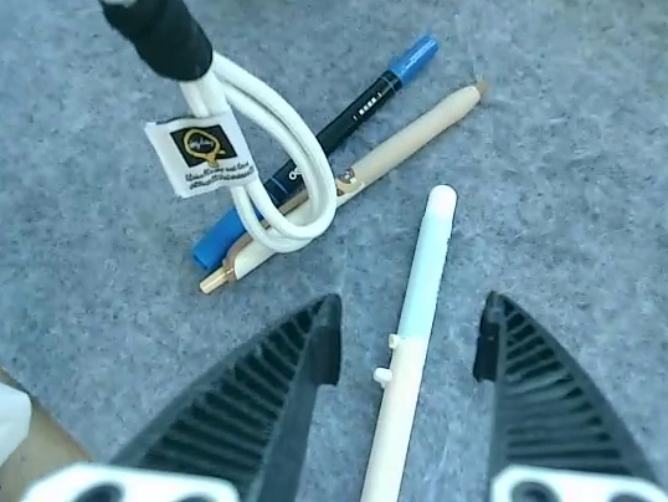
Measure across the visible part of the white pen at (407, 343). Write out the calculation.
True span ≈ 1.4 cm
Endpoints: (389, 340), (427, 348)
Span in pixels = √((427 - 389)² + (348 - 340)²) = 39 px
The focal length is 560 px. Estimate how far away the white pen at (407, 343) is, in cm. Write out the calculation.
Depth = focal length · true span / span in pixels = 560 · 1.4 / 39 = 20.1 cm
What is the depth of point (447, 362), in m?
0.202
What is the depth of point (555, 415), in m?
0.089
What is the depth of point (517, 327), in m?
0.111
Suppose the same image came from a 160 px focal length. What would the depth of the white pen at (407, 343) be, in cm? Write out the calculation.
Depth = focal length · true span / span in pixels = 160 · 1.4 / 39 = 5.7 cm
